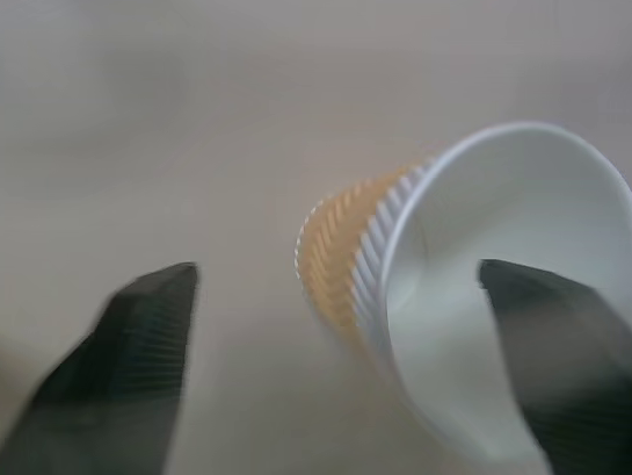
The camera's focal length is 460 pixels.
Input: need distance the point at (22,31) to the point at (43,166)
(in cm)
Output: about 4.1 centimeters
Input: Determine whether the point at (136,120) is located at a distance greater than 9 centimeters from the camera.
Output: yep
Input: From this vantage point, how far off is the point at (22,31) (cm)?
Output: about 13.3 centimeters
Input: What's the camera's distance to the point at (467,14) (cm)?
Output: about 19.4 centimeters
